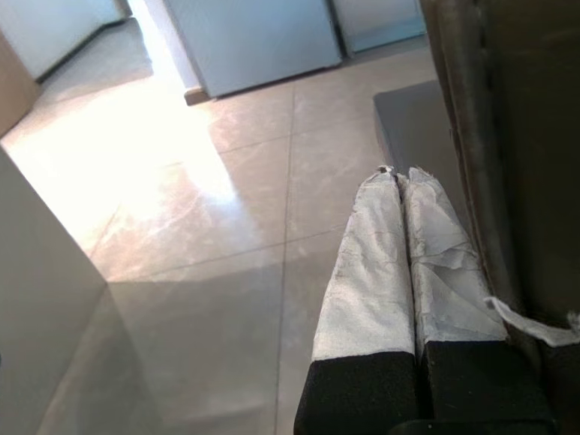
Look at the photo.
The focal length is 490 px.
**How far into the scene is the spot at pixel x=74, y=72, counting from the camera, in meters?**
3.598

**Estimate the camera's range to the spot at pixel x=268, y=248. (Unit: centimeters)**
130.4

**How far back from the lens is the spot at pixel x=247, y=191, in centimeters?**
156.6

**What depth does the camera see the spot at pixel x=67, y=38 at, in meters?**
4.195

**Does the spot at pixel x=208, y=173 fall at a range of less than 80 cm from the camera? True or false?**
False.

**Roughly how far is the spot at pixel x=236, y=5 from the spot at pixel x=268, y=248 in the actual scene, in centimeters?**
120.3

